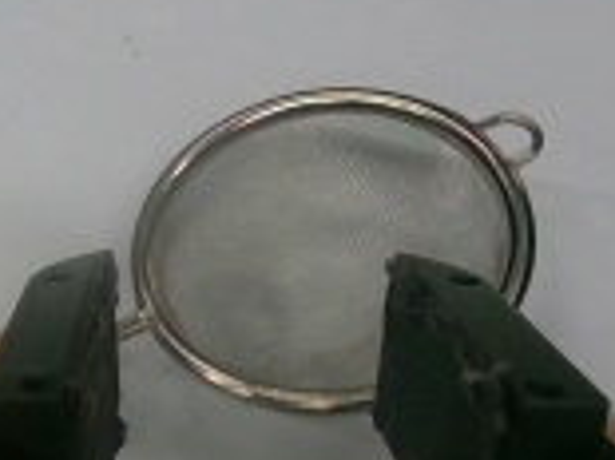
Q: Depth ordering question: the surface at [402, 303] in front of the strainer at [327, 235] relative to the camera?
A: Yes.
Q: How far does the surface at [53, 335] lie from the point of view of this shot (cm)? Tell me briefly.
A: In camera coordinates, the surface at [53, 335] has a depth of 8.3 centimetres.
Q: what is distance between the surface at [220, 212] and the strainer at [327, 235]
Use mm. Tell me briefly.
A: The Euclidean distance from the surface at [220, 212] to the strainer at [327, 235] measures 23 millimetres.
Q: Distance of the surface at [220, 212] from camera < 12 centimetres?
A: No.
